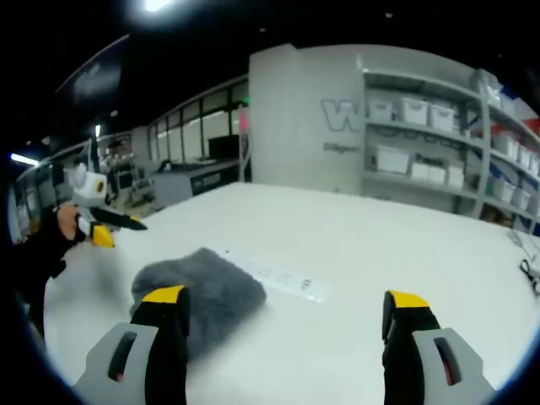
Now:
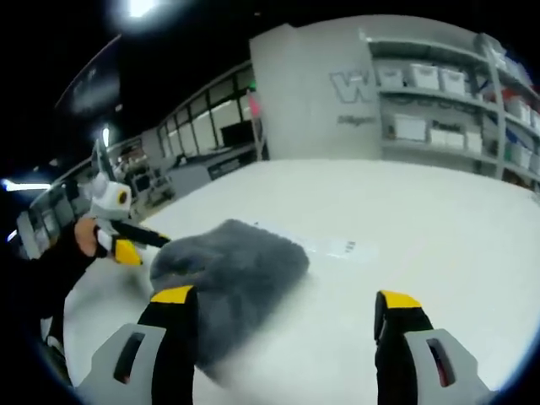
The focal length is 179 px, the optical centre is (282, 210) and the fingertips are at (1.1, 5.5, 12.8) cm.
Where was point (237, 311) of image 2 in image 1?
[204, 329]
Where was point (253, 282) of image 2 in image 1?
[218, 308]
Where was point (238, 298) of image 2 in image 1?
[206, 319]
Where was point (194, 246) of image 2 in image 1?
[171, 272]
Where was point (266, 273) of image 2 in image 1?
[229, 303]
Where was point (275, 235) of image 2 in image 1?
[240, 270]
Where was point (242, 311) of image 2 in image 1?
[208, 330]
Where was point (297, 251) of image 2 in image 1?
[257, 287]
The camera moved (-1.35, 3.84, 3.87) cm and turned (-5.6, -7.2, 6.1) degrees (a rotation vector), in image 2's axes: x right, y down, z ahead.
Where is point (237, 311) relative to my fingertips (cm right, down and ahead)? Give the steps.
Same point in image 1: (204, 329)
Lens distortion: too large to triangulate
Depth ~ 14.8 cm
Right of the camera ~ -4.3 cm
Down from the camera ~ 9.7 cm
From the fingertips = (right, down, depth) - fingertips = (-4.3, 9.7, 14.8) - (1.1, 5.5, 12.8) = (-5.4, 4.2, 2.0) cm
Between the fingers? no
